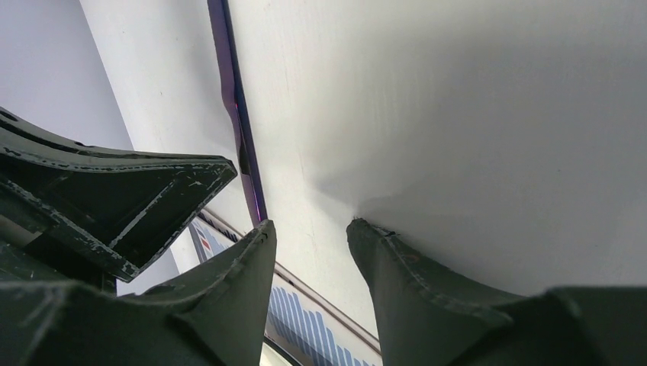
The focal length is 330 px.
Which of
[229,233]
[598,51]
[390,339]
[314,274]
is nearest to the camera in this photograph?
[598,51]

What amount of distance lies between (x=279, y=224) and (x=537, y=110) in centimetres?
16.4

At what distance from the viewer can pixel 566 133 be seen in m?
0.07

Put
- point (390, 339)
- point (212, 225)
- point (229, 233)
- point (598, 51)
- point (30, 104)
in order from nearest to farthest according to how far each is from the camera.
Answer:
point (598, 51), point (390, 339), point (229, 233), point (212, 225), point (30, 104)

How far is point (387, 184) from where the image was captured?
122 mm

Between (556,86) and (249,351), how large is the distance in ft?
0.34

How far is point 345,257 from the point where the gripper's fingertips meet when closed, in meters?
0.03

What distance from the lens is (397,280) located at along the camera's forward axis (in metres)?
0.09

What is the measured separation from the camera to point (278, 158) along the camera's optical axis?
0.601 ft

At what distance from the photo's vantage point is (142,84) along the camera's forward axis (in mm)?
390

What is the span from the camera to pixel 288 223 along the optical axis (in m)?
0.20

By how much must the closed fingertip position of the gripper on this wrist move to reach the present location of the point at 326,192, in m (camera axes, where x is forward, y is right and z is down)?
(0.007, 0.004, -0.013)

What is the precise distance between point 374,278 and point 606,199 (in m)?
0.08

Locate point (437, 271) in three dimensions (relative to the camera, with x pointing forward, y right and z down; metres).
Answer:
(0.086, 0.031, 0.023)

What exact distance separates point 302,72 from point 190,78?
15.4cm

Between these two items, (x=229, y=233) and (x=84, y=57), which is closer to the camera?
(x=229, y=233)

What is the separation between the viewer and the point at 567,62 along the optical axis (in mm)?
68

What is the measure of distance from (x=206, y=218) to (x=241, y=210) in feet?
0.36

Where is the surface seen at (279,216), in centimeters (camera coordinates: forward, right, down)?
(20.9, -2.7, 2.1)

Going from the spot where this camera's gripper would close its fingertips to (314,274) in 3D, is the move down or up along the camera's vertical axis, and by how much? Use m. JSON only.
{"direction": "down", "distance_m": 0.037}

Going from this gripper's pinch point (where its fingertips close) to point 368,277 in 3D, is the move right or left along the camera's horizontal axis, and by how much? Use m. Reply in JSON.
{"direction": "right", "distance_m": 0.021}

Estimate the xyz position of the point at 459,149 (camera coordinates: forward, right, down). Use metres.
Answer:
(0.094, 0.040, -0.010)

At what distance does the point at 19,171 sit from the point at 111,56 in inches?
17.32

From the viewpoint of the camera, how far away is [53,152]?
0.15 metres

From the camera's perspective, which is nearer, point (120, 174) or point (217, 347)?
point (217, 347)

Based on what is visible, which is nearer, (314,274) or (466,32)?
(466,32)

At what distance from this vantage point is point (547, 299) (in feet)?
0.12
